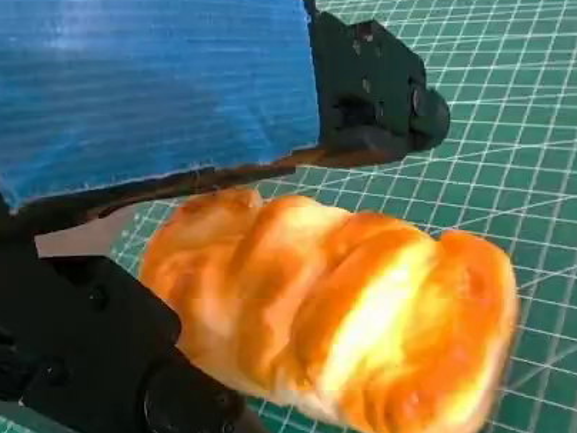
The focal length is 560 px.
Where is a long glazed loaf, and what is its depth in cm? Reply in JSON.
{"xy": [352, 317], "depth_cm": 13.4}
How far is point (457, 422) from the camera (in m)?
0.125
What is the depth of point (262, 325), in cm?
14.3
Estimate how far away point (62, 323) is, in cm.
7.9
